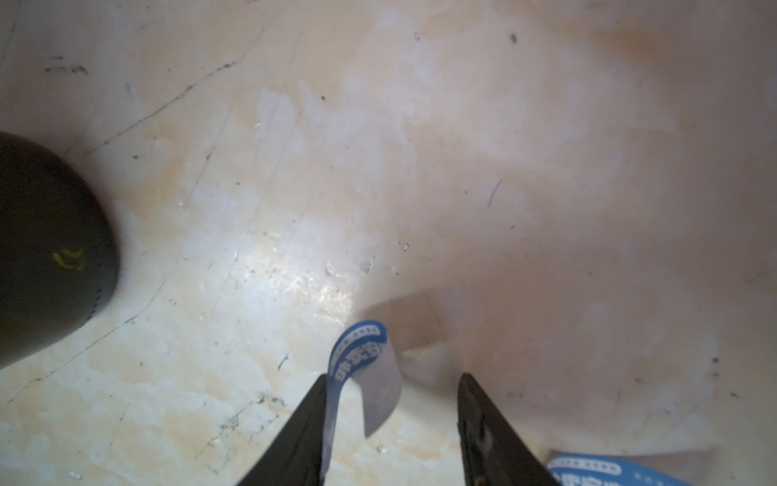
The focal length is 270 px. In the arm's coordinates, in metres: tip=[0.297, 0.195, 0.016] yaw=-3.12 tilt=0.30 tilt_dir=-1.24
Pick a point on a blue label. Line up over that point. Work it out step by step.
Blue label: at (362, 365)
Where the gripper would land: (393, 391)
Gap right in the image ≈ -0.011 m
Gap up in the image ≈ 0.011 m
Image right, in the arm's axes = (cos(yaw), sin(yaw)) = (cos(-3.12), sin(-3.12)) = (-1.000, -0.022)
Image up, in the arm's axes = (-sin(yaw), cos(yaw)) = (0.022, -1.000)
Move = gap right * image right + gap up * image up = -0.011 * (-1.000, -0.022) + 0.011 * (0.022, -1.000) = (0.011, -0.011) m
Goal = tip + move = (0.297, 0.195) + (0.011, -0.011) = (0.308, 0.184) m
Distance to move = sqrt(0.011^2 + (-0.011)^2) = 0.016 m
Lined up before the move (within 0.02 m)? 0.016 < 0.02, so yes
